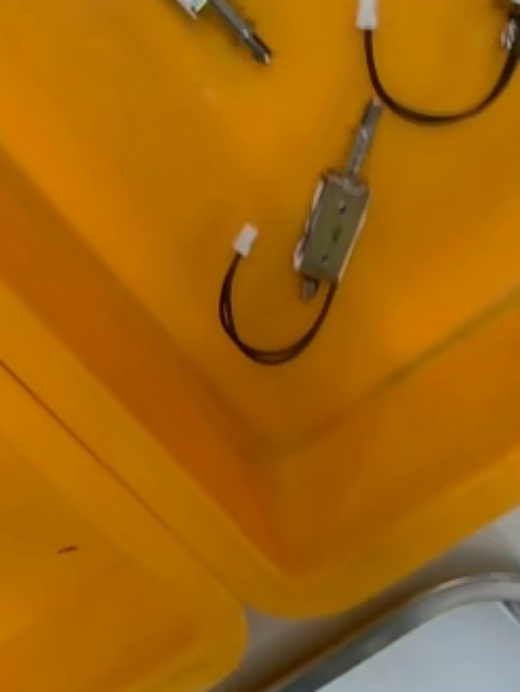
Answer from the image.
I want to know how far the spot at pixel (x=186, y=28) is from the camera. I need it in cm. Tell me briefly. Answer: Around 24.3 cm.
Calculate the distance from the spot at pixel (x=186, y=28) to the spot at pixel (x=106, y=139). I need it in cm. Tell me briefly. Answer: 3.8 cm
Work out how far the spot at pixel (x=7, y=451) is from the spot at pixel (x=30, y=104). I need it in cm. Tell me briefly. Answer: Straight line: 11.7 cm.
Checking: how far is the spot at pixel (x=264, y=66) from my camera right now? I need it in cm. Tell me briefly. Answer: I'd say 24.9 cm.
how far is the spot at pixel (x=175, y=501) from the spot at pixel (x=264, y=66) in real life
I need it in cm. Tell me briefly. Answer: It's about 12.7 cm.
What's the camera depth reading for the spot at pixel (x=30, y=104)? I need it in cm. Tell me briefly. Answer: Depth: 24.6 cm.
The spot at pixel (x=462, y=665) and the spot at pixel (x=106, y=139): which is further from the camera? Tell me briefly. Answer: The more distant is the spot at pixel (x=462, y=665).
